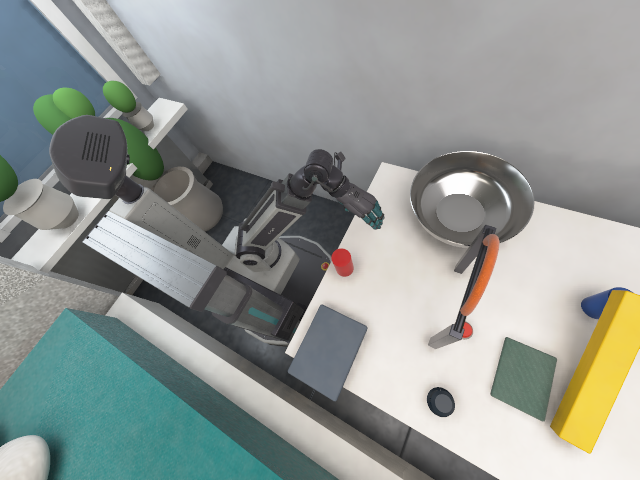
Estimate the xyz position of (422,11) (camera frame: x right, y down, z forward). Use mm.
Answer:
(279, -621, 746)

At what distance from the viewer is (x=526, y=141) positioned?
92.6 centimetres

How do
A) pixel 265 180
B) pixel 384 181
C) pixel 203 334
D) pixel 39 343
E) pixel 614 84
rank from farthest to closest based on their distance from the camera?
pixel 265 180 > pixel 203 334 > pixel 39 343 > pixel 384 181 > pixel 614 84

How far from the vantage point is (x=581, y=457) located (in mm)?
624

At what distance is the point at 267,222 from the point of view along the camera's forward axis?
2.872 feet

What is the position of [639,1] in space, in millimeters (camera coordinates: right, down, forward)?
(652, -487, 560)

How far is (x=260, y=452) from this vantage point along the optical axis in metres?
0.930

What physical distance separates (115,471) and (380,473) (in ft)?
3.070

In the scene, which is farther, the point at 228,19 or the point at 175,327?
the point at 175,327

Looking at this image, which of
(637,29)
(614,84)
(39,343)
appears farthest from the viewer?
(39,343)

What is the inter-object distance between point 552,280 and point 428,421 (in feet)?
1.735

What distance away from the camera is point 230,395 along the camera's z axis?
1.239m

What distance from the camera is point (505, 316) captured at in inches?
30.37

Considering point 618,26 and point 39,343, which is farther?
point 39,343

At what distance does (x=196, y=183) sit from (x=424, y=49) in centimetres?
154.8

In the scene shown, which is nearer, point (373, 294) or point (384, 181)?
point (373, 294)

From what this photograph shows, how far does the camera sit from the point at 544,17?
0.645 meters

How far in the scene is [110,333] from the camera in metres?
1.257

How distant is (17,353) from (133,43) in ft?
5.284

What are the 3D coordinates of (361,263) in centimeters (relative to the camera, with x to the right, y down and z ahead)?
(13.9, 7.9, 91.9)

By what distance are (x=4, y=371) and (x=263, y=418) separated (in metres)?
1.197

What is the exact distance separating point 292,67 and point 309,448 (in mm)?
1537

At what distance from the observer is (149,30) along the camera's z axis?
1.320 meters
